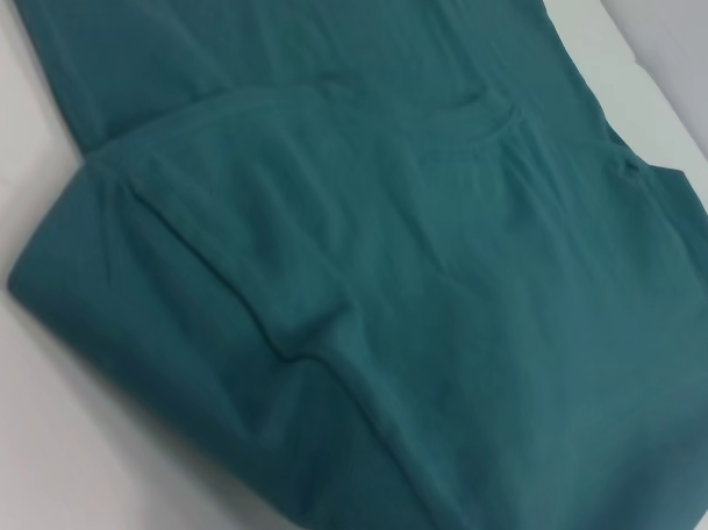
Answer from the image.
the point at (285, 83) range from camera: 322 millimetres
camera-to-point at (322, 306) distance: 246 millimetres
range the point at (322, 306) to the point at (269, 528): 75 millimetres
depth offset the point at (304, 48) relative to the point at (188, 33): 55 millimetres
camera-to-point at (190, 506) distance: 194 millimetres
the point at (269, 528) z-depth: 207 millimetres
